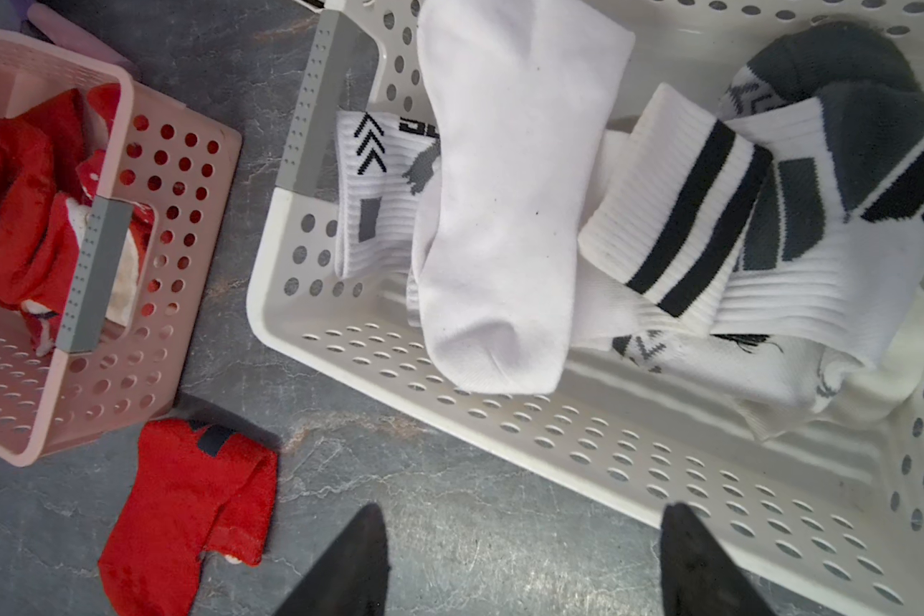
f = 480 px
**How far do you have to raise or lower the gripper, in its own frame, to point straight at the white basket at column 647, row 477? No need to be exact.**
down: 0.06 m

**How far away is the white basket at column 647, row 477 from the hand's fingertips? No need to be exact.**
0.11 m

